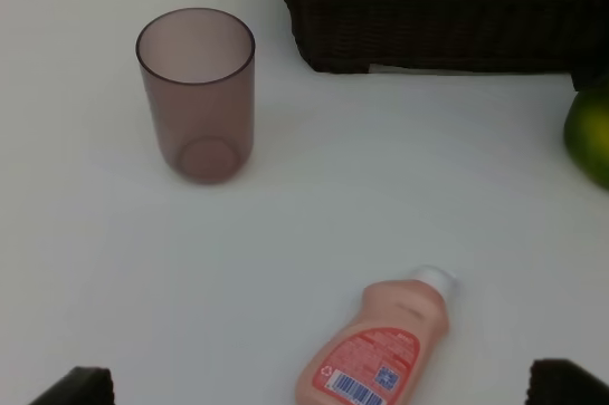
Operator: Tell me the actual length of the mauve cup at (194, 51).
Robot: I make the mauve cup at (194, 51) about 4.4 in.
Operator: What would you say the width of the mauve cup at (194, 51) is?
Robot: Around 2.5 in across.
Operator: Distance of the dark brown basket at (522, 10) relative to the mauve cup at (194, 51)?
Robot: Around 9.0 in, point to point.
